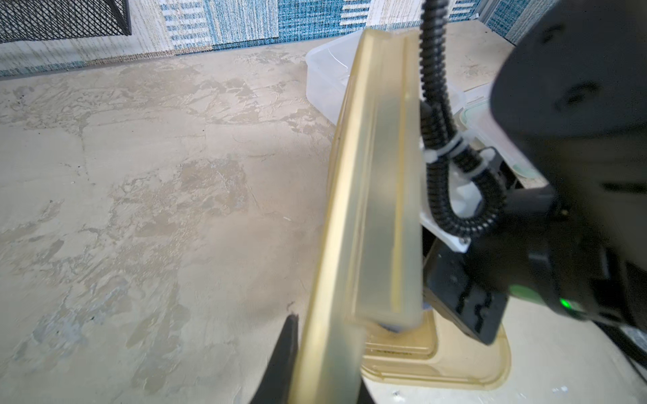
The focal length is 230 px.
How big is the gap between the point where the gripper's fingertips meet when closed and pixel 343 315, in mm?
37

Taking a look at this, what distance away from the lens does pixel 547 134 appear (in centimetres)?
5.8

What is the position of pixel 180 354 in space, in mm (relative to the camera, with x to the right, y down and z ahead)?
(-107, 121, 184)

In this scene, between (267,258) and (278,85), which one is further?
(278,85)

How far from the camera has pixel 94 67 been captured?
1.111 ft

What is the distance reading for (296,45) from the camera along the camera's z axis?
0.415 meters

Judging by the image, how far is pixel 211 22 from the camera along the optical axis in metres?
0.411

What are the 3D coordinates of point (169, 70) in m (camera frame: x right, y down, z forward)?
(-0.221, -0.181, 0.350)

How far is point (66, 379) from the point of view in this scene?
6.70 inches

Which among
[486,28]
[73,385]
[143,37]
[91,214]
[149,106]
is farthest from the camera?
[486,28]

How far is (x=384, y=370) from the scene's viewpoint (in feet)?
0.648

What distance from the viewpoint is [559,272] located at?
9.3 cm

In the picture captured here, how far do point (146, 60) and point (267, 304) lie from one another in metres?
0.397

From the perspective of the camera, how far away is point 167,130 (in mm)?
295

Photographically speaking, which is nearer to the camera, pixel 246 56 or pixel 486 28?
pixel 246 56

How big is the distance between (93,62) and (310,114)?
0.339 m

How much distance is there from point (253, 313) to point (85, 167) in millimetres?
250

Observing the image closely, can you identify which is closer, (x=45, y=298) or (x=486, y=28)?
(x=45, y=298)

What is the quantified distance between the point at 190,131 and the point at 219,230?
142 millimetres

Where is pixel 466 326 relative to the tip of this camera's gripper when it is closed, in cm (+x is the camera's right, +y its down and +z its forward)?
(8.6, 1.8, 3.1)

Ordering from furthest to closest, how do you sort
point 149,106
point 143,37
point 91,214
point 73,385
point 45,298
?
point 143,37, point 149,106, point 91,214, point 45,298, point 73,385

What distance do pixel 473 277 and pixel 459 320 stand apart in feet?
0.078

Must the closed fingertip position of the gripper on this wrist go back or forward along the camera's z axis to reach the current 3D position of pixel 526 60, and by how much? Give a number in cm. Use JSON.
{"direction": "back", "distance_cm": 2.3}

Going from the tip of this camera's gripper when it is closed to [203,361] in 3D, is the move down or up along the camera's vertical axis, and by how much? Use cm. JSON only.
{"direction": "down", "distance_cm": 7.5}

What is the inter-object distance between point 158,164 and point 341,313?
0.288 meters

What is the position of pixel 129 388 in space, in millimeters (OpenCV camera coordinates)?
(-138, 137, 171)

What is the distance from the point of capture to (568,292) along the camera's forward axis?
0.299 feet
